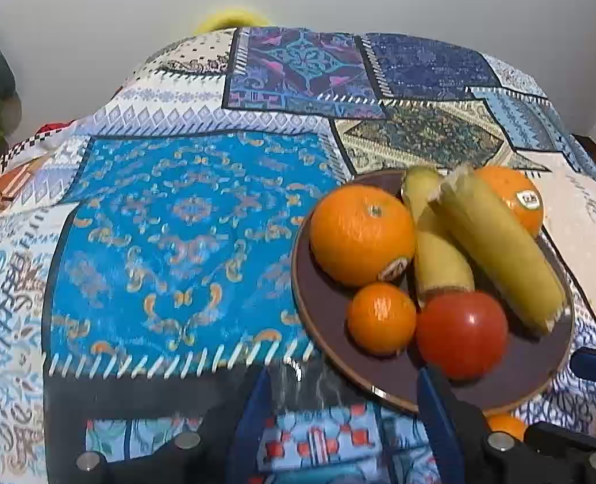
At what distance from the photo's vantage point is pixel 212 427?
0.261 ft

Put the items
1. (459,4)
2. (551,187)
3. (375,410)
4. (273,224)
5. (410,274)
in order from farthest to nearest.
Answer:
(459,4)
(551,187)
(273,224)
(410,274)
(375,410)

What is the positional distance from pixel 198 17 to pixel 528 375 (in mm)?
1319

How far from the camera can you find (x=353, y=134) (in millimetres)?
382

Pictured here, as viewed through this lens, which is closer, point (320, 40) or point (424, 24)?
point (320, 40)

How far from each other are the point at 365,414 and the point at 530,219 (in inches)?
6.38

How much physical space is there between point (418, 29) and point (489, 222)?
1336 mm

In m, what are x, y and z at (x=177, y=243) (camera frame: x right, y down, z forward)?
(-0.082, 0.000, 0.231)

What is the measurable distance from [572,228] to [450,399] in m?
0.296

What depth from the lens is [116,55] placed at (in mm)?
1038

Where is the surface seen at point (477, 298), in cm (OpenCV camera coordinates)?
(9.0, 2.7, 16.0)

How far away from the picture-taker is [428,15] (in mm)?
1112

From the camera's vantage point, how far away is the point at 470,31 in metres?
1.160

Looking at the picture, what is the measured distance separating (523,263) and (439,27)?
1.385m

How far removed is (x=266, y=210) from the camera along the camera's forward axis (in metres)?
0.257

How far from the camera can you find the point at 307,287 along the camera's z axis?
20.1cm

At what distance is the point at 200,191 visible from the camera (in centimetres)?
27.6

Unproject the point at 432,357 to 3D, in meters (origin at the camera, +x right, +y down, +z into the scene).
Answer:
(0.066, 0.057, 0.159)

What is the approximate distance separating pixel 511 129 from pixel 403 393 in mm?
431

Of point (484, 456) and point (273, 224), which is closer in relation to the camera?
point (484, 456)

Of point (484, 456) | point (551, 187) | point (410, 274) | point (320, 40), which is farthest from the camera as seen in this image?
point (320, 40)

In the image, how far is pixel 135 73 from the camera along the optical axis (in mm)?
490

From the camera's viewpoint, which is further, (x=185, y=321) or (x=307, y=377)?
(x=185, y=321)
